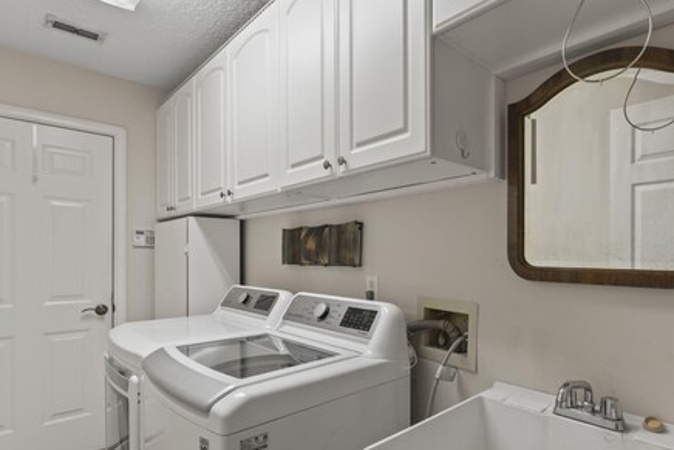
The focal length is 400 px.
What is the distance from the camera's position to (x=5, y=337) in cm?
256

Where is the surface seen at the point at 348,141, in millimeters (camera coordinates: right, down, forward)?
(51, -272, 1362)

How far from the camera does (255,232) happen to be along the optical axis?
2.63 meters

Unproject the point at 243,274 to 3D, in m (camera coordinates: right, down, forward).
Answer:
(-0.58, 0.33, 2.72)

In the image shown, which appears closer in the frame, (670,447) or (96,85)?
(670,447)

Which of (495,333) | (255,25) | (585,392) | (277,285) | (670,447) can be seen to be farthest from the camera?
(277,285)

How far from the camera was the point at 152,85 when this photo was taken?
3.13m

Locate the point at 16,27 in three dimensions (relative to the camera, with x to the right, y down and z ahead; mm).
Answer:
(-1624, -1010, 2430)

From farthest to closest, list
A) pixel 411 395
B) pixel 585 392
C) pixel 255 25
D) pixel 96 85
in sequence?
pixel 96 85 > pixel 255 25 > pixel 411 395 > pixel 585 392

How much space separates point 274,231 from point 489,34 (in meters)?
1.67

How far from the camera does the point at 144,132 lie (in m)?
3.11

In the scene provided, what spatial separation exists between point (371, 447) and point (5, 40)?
2.98m

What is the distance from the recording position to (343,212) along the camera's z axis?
194 centimetres

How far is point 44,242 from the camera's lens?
271 centimetres

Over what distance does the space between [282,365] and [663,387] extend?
1092mm

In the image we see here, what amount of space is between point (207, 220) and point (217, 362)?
1.37 m

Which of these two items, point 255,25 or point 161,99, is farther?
point 161,99

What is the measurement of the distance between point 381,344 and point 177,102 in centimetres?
210

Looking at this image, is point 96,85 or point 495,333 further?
point 96,85

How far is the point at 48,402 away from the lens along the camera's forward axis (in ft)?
8.69

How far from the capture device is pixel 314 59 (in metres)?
1.53

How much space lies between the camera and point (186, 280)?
2512 mm

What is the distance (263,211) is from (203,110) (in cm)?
62
